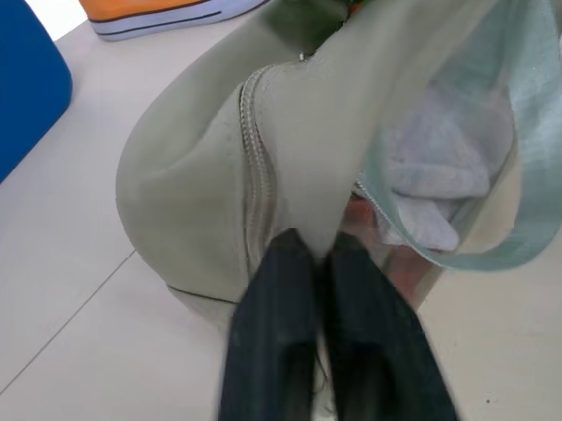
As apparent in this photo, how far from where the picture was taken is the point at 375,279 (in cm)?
7.2

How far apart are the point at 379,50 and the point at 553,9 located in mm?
125

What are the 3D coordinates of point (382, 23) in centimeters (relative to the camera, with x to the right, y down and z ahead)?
(2.7, -5.0, 9.7)

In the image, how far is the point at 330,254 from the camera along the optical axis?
0.083 metres

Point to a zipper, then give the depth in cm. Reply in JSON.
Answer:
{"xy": [256, 167], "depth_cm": 9.8}

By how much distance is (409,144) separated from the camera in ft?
0.636

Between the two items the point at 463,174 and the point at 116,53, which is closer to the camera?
the point at 463,174

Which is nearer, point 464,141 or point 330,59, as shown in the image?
point 330,59

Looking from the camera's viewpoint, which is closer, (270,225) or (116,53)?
(270,225)

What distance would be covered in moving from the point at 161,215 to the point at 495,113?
0.597ft

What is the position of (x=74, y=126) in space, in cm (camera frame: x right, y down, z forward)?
(-21.8, -8.9, 38.2)

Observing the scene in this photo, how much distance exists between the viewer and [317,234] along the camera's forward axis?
0.086 metres

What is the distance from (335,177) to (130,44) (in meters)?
0.473

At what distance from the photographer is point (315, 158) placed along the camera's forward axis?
0.279ft

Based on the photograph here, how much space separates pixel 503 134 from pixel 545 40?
0.047 m

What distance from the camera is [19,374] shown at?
22.6cm

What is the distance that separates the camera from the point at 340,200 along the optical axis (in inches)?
3.29

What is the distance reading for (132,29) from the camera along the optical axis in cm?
45.4
